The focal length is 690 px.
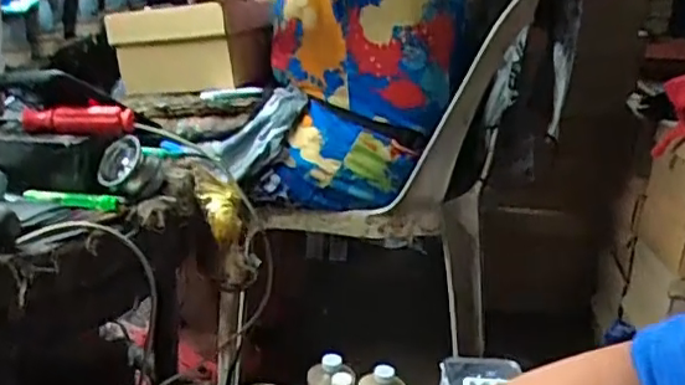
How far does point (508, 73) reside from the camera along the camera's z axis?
102.1 centimetres

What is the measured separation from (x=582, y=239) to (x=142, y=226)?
1.136 meters

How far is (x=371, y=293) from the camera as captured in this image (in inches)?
62.26

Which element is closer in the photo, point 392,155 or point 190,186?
point 190,186

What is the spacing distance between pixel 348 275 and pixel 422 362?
275mm

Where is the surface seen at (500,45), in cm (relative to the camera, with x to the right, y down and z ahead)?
(21.6, -20.1, 94.4)

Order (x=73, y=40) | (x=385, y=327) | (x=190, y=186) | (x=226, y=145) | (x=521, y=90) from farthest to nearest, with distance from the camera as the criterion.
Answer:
(x=385, y=327), (x=73, y=40), (x=521, y=90), (x=226, y=145), (x=190, y=186)

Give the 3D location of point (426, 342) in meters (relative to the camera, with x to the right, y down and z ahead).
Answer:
(0.196, 0.349, 1.616)

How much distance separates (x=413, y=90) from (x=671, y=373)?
0.718 m

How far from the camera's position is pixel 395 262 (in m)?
1.613

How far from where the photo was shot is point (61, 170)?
0.579 metres

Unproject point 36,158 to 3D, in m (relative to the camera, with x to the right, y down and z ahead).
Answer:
(-0.255, -0.028, 0.577)

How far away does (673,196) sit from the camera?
1067 millimetres

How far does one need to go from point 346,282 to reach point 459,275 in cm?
40.7

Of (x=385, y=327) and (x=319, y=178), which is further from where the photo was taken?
(x=385, y=327)

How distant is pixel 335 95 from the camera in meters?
0.982

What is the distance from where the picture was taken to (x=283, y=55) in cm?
106.1

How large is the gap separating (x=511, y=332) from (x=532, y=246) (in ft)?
0.722

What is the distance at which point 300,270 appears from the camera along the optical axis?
1485 mm

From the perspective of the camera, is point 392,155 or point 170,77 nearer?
point 392,155

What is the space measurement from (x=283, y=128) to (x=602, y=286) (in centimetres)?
87.0

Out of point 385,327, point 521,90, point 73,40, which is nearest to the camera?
point 521,90

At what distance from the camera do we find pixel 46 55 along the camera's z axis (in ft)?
4.158
